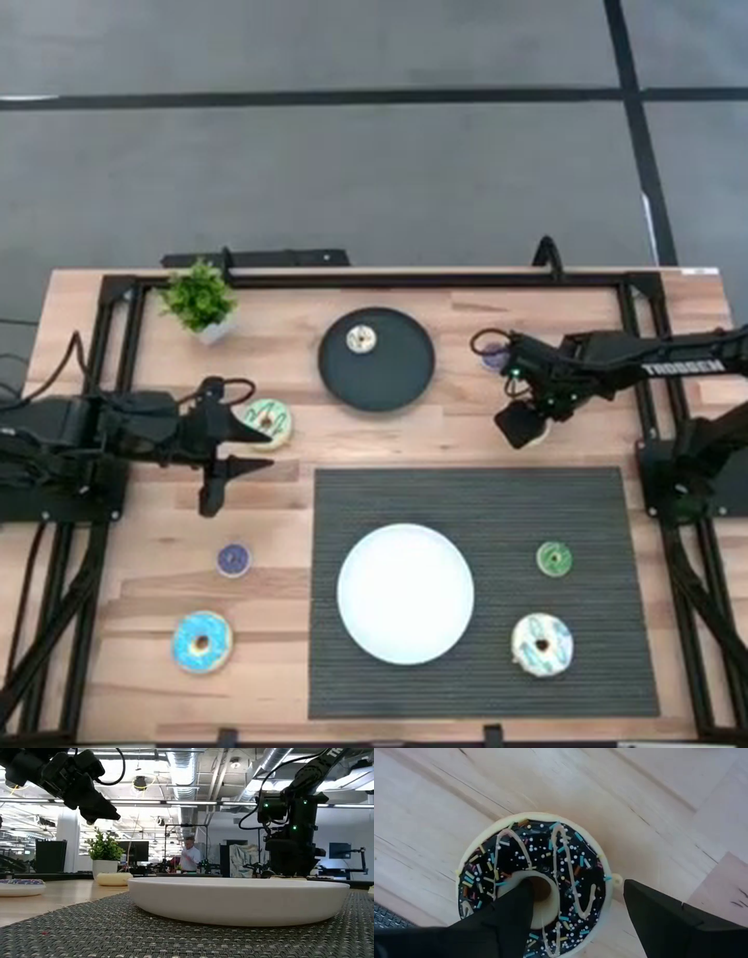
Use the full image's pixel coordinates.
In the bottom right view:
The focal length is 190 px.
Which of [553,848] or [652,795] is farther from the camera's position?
[652,795]

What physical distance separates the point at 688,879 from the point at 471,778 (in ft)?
0.47

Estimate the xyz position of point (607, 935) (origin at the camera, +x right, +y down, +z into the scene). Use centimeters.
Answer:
(2.9, 5.3, 12.3)

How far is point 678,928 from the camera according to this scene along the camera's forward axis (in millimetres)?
65

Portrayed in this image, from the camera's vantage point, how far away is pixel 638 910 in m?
0.09

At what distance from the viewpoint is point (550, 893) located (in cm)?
9.6

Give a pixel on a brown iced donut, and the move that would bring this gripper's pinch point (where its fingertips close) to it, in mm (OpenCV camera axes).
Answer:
(550, 853), offset (-16, -19, -22)

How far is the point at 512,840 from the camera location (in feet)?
0.28

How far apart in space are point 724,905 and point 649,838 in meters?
0.06

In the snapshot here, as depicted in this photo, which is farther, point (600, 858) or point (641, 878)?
point (641, 878)

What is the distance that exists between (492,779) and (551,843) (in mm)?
57

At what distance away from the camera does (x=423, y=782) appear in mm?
111

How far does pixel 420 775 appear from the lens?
110 millimetres

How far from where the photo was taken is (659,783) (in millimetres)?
107

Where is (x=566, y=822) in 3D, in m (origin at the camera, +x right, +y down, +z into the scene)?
(0.002, -0.014, 0.087)

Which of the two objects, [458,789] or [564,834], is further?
[458,789]

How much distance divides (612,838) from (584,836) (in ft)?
0.10

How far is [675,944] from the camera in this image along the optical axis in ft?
0.22
